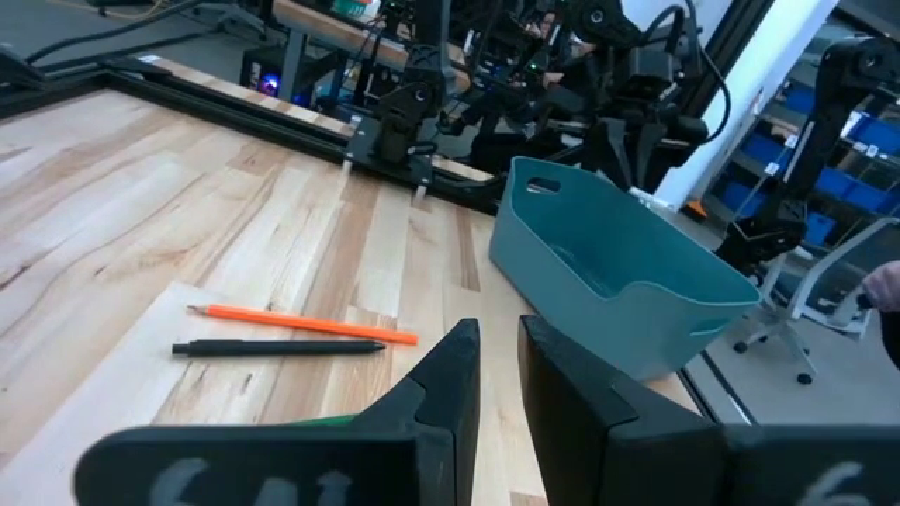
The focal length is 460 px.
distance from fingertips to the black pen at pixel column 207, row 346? 0.260 metres
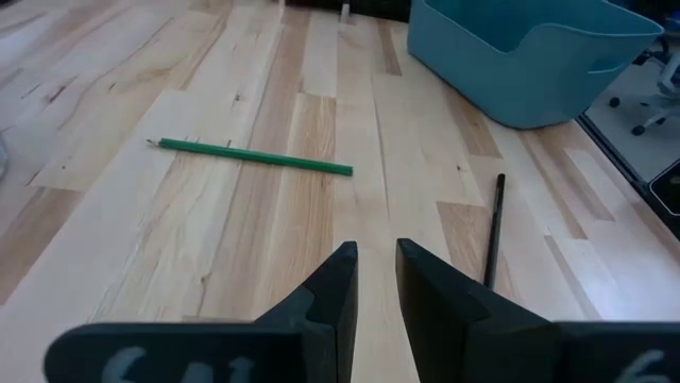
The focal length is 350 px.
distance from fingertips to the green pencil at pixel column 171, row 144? 0.244 metres
